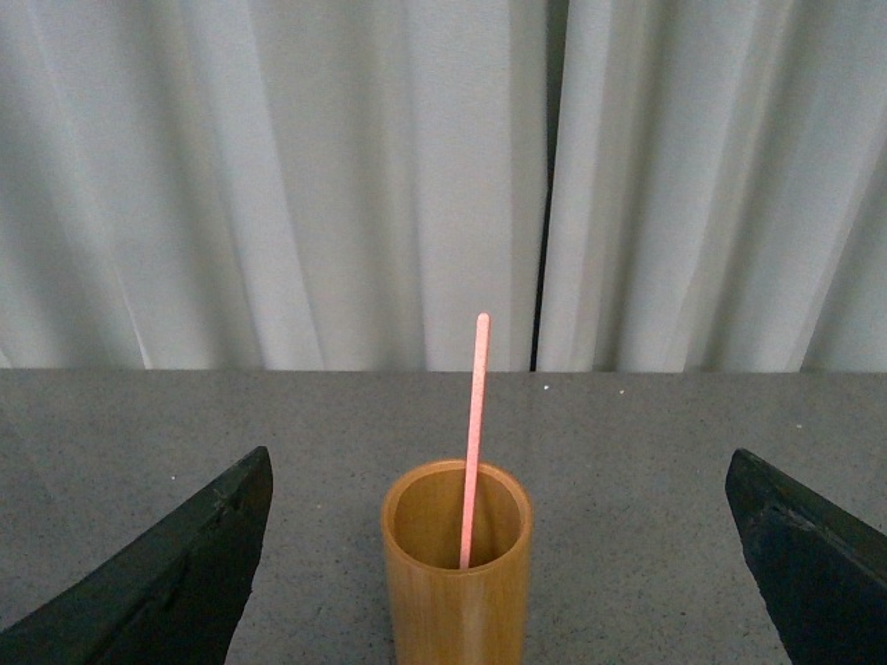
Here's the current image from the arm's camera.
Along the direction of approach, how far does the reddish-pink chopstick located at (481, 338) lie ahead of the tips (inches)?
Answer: 7.6 inches ahead.
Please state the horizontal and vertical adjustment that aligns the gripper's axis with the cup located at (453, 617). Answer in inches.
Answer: The alignment correction needed for the cup located at (453, 617) in the gripper frame is 0.1 inches to the left and 7.3 inches down.
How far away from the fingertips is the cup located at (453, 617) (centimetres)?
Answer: Looks like 20.5 centimetres.
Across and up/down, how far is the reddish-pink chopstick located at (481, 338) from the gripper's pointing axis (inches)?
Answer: Move 0.5 inches to the right and 3.3 inches down.
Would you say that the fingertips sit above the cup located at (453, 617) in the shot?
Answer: Yes.
